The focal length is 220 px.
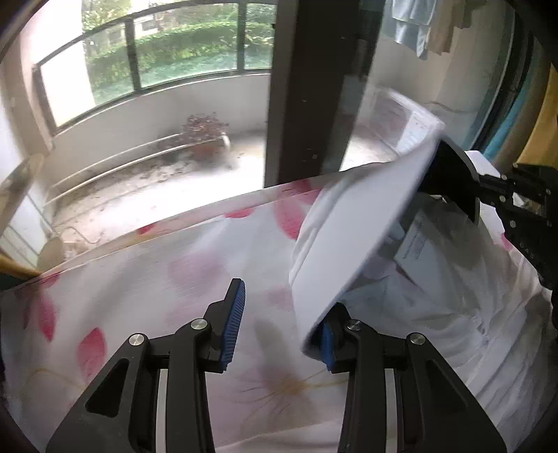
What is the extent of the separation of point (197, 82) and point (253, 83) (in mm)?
379

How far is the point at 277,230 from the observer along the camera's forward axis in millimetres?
173

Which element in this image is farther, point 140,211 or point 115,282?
point 140,211

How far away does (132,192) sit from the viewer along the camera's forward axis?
1.109 meters

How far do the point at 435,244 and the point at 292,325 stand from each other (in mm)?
143

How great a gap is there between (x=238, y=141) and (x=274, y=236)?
143.5 centimetres

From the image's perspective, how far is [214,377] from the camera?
0.340ft

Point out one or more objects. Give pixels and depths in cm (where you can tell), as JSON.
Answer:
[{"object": "dark post", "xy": [307, 87], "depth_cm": 16.3}, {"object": "window", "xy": [174, 45]}, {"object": "white garment", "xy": [435, 313], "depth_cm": 12.7}, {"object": "potted plant", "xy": [206, 136], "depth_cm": 120.3}, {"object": "floral sheet", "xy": [157, 278], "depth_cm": 13.7}]

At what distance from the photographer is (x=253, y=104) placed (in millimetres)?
1337

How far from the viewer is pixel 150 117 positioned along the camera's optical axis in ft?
3.554

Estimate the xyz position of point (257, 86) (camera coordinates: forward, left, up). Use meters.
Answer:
(1.249, 0.129, 0.979)

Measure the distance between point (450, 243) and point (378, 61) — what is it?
1.975 m

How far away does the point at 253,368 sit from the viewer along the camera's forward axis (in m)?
0.110

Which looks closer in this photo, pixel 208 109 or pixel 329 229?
pixel 329 229

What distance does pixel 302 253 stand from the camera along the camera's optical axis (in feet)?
0.475

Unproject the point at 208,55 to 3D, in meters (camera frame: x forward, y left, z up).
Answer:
(1.051, 0.460, 1.167)

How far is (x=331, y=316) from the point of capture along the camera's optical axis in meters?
0.087

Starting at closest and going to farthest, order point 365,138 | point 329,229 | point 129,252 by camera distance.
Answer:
point 329,229 < point 129,252 < point 365,138
